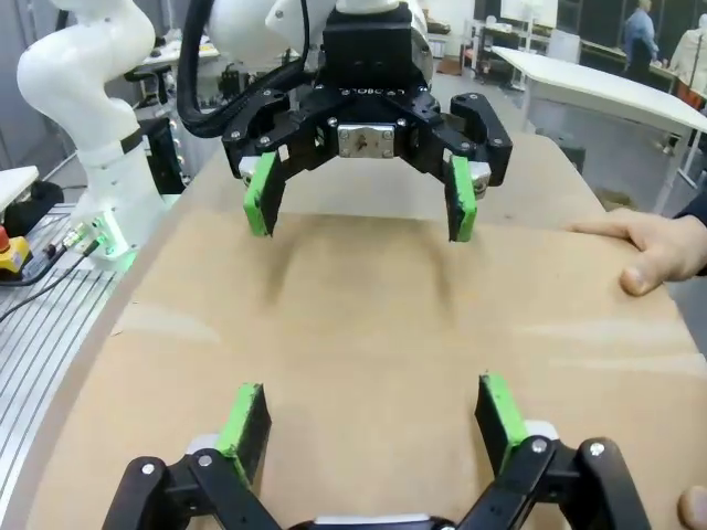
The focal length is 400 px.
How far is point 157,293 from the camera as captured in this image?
20.8 cm

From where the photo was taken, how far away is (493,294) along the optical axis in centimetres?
21.5

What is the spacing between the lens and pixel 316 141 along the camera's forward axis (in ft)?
0.705

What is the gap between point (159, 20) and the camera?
10.320 ft

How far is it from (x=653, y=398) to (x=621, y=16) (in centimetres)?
625.7

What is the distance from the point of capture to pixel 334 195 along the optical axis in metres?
0.486

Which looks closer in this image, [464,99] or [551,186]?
[464,99]

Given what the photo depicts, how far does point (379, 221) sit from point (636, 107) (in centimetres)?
150.9

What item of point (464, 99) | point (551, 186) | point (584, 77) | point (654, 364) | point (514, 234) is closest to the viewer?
point (654, 364)

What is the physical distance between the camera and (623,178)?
251.3 cm

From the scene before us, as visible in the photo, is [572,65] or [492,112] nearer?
[492,112]

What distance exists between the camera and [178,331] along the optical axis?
189 mm

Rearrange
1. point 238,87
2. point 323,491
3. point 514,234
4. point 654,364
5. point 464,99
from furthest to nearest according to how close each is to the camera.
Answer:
point 238,87 → point 514,234 → point 464,99 → point 654,364 → point 323,491

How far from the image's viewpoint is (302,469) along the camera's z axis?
0.140 meters

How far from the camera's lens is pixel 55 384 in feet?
1.341

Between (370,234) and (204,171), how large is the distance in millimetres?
381

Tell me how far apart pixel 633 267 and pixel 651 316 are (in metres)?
0.034

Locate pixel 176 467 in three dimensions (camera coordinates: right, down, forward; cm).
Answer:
(-5.0, 5.5, 9.6)

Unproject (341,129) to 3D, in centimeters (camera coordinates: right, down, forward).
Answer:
(-0.6, -7.7, 20.4)

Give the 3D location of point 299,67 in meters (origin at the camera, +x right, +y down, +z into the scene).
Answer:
(-0.039, -0.150, 0.263)

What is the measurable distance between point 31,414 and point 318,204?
470 mm

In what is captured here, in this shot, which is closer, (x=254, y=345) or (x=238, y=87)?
(x=254, y=345)

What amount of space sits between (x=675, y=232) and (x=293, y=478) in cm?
30.7
